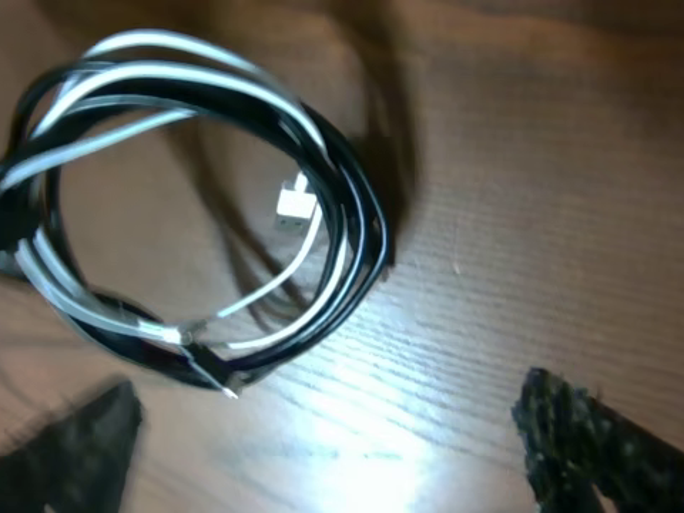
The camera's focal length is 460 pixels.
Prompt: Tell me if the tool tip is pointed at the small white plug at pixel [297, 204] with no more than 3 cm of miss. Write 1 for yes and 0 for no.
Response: 1

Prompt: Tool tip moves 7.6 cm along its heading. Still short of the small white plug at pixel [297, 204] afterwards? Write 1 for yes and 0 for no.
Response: 1

